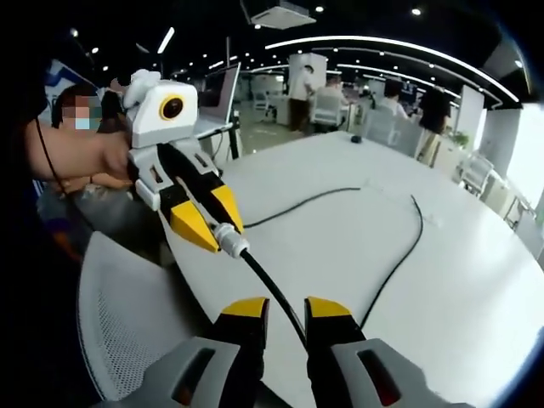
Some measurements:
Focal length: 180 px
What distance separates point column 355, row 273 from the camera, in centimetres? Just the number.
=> 31.0
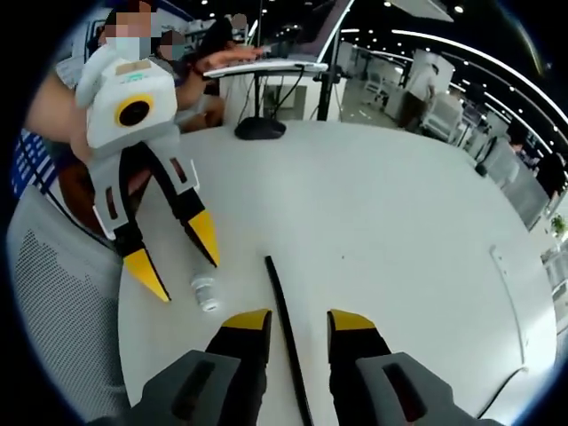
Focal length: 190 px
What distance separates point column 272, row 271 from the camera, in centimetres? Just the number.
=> 17.5
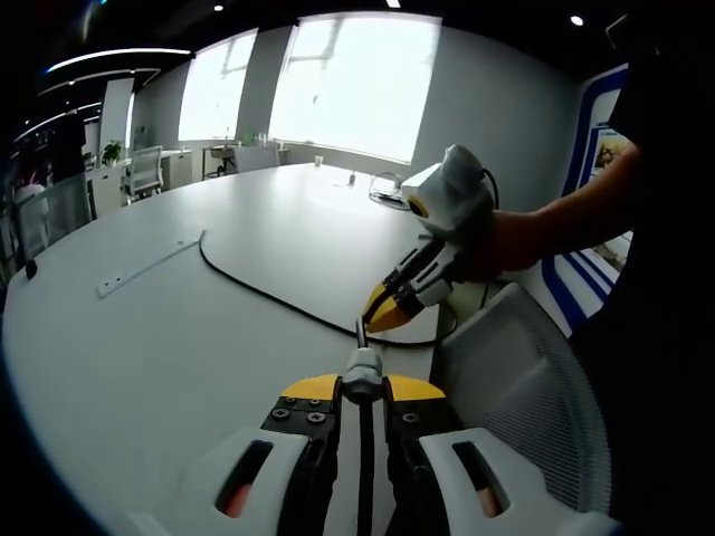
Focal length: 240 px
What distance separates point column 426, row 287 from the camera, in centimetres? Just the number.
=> 21.5
